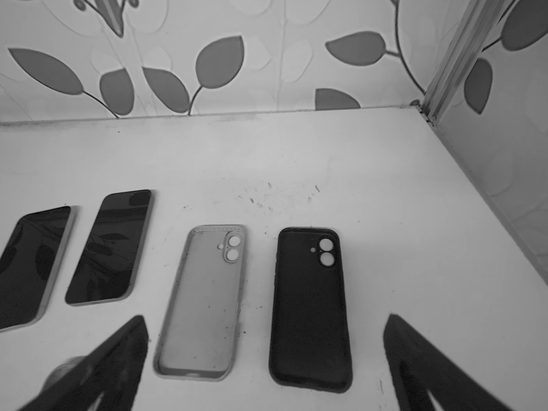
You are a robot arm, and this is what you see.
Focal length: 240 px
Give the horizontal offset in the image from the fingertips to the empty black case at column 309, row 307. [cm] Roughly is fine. right 5 centimeters
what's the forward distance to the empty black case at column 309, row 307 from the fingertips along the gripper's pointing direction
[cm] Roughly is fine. 11 centimeters
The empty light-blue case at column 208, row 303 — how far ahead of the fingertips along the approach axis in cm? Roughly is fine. 12 centimeters
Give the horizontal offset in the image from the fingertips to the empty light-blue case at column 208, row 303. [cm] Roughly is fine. left 6 centimeters
